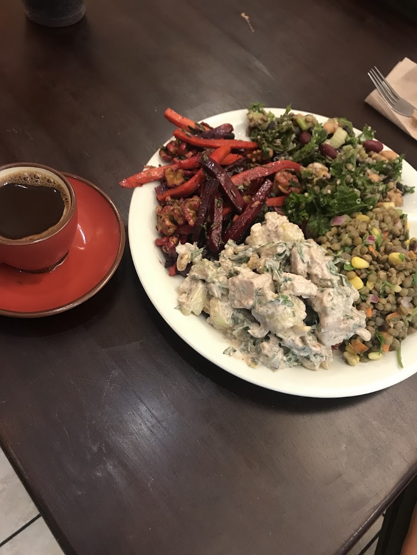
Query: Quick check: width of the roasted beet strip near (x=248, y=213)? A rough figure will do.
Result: 0.01 metres
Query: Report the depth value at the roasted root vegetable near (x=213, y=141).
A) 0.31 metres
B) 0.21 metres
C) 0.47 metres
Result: C)
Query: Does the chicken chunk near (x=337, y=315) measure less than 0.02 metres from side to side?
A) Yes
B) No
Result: B)
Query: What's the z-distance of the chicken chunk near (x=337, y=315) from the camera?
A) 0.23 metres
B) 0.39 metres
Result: B)
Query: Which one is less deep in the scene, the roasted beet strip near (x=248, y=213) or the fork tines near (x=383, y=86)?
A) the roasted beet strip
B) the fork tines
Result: A)
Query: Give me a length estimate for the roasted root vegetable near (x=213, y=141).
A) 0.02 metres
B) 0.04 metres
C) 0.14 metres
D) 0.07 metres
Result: D)
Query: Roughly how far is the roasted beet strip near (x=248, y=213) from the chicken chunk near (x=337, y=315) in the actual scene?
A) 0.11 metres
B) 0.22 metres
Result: A)
